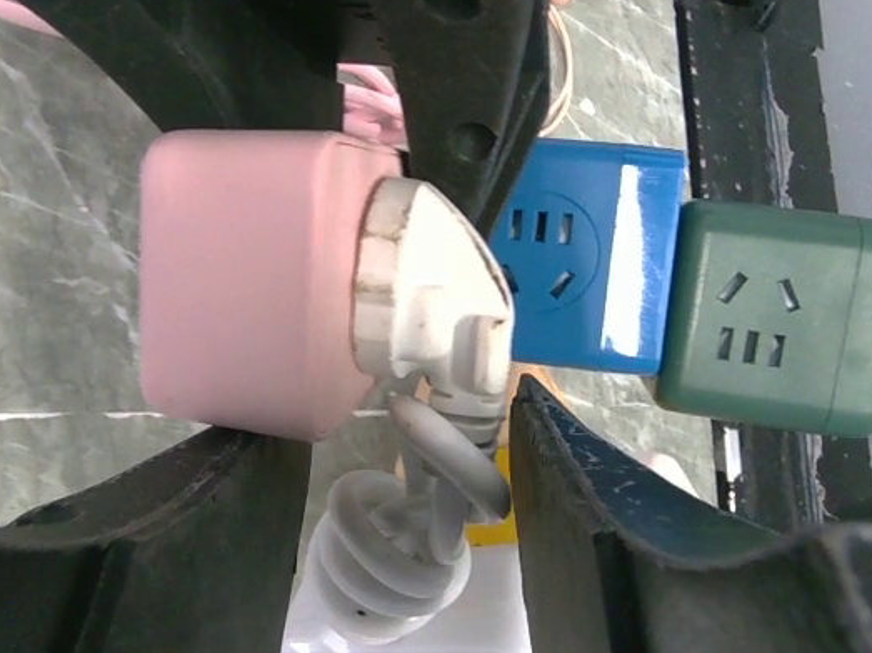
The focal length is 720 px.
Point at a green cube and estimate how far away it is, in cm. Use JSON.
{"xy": [789, 294], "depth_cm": 18.1}
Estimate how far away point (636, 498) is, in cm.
8.4
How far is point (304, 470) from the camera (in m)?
0.14
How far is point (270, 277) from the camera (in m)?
0.10
